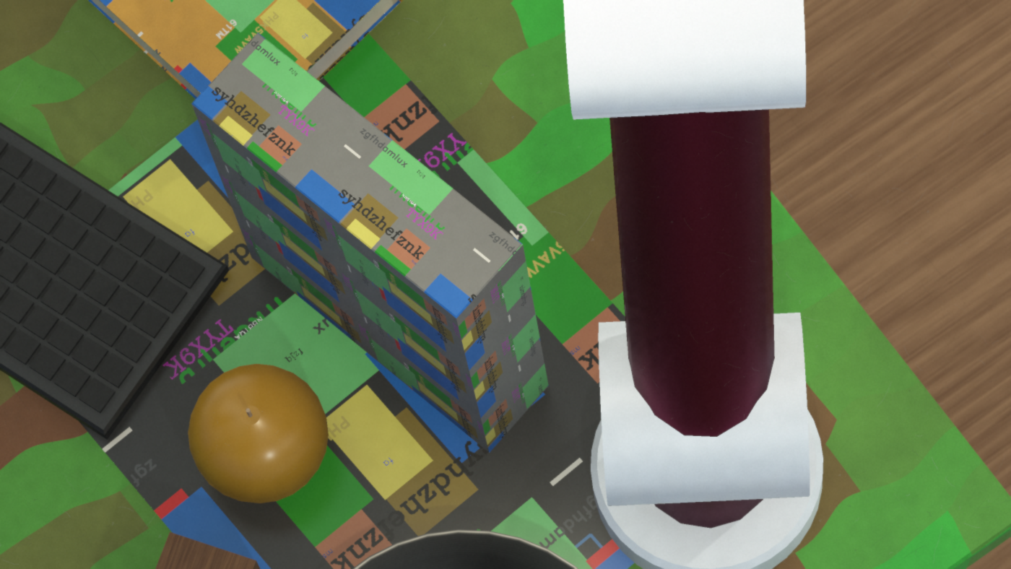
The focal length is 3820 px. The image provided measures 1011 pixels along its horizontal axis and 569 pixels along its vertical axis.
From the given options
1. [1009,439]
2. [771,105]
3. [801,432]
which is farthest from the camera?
[1009,439]

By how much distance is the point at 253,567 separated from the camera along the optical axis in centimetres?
224.8

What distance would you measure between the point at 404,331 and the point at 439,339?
58 mm

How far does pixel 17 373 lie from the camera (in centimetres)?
233.9

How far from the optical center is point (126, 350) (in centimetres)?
233.6

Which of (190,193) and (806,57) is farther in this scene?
(806,57)

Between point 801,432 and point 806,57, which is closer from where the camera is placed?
point 801,432

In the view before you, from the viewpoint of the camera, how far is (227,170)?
2199 millimetres

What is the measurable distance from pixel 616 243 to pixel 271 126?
12.73 inches

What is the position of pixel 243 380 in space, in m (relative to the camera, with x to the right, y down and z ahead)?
(-0.156, 0.057, 2.268)

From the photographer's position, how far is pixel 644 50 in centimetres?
183.0

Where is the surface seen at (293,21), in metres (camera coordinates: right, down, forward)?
(-0.132, -0.165, 2.386)

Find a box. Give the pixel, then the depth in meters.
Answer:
(375, 242), 2.084 meters

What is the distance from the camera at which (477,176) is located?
2.376m

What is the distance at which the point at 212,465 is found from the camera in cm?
226.3

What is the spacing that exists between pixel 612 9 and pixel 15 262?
2.137 ft

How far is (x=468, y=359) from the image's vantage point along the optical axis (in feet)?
7.028

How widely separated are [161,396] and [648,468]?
1.193 ft
